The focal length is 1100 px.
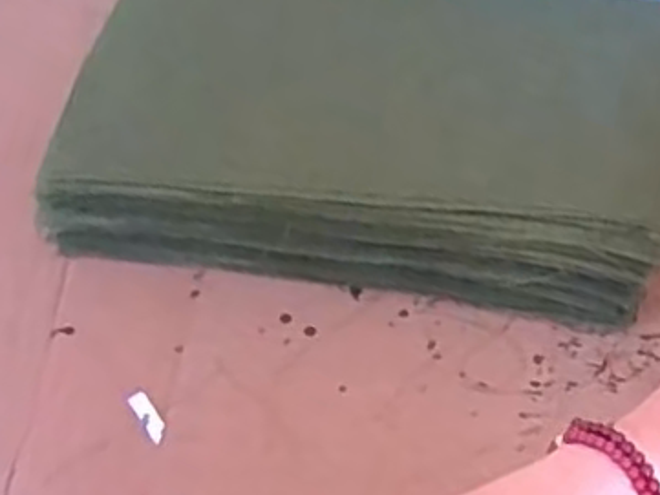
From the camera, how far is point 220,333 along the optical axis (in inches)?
43.04

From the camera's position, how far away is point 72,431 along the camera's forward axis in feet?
3.466

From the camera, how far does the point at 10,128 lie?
1.308 meters

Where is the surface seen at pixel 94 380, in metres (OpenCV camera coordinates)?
(-0.217, 0.130, 1.089)

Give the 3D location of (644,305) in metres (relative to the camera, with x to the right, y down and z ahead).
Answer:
(0.302, 0.055, 1.021)

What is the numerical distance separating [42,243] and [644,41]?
0.643 metres

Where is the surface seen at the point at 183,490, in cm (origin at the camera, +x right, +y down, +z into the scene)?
(-12.6, 21.6, 98.8)

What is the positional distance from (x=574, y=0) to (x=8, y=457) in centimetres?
71.7

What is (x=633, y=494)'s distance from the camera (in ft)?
1.292

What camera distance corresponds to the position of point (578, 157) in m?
1.012

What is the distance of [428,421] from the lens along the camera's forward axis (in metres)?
0.994

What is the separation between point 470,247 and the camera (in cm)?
101.6

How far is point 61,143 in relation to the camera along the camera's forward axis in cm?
115.1

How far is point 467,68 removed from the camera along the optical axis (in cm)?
114.0
